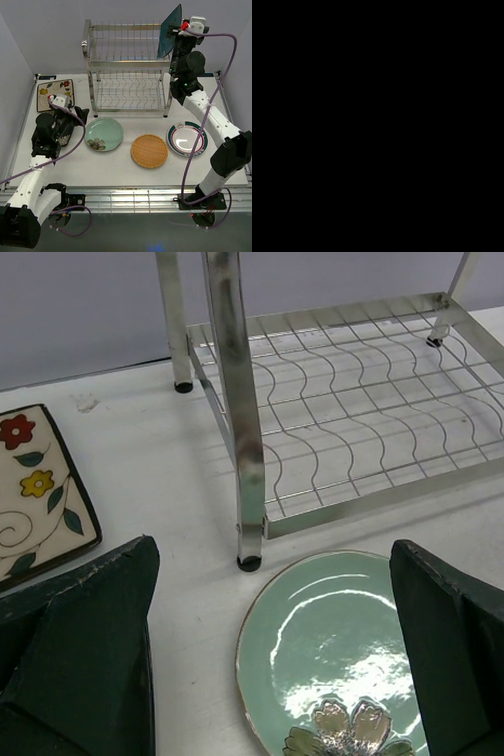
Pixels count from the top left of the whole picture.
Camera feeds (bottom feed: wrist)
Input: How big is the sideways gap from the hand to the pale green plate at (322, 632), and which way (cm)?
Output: Right: 3.6 centimetres.
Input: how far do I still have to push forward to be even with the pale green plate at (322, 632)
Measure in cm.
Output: 6.4 centimetres.
